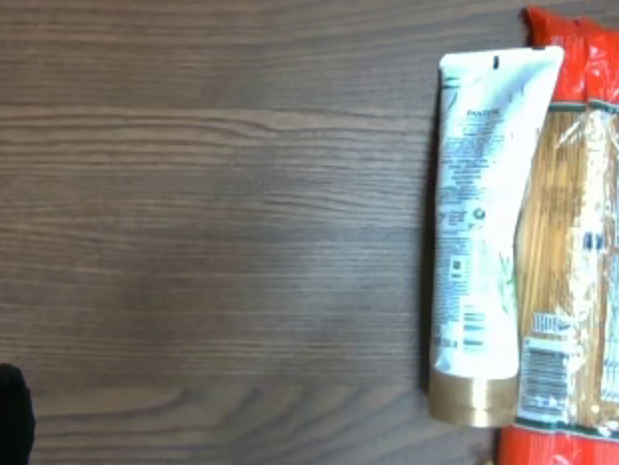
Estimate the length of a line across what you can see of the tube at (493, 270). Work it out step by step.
Real size ~ 20.8 cm
Edge pixels: (488, 426), (501, 51)
Apparent size = sqrt((501 - 488)**2 + (426 - 51)**2) = 375 px
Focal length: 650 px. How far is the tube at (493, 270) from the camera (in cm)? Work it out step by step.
Distance = focal length * real size / apparent size = 650 * 20.8 / 375 = 36.1 cm
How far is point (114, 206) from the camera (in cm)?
37.8
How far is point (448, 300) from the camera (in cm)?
34.5
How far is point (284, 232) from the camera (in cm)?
38.5
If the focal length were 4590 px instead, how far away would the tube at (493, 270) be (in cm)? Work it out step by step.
Distance = focal length * real size / apparent size = 4590 * 20.8 / 375 = 254.6 cm
